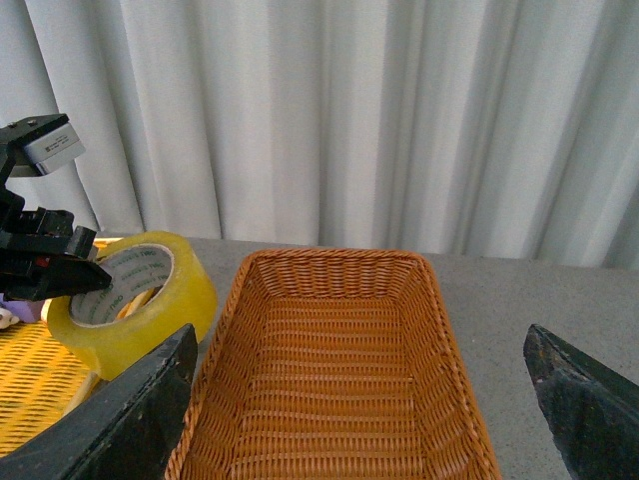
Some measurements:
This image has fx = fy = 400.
Find the tape in the image. Is the brown basket at (329,390) to the right or left of it?
right
Would the fingertips undershoot the tape if the gripper advanced 90 mm?
yes
Looking from the tape in the image, is the brown basket at (329,390) up or down?
down
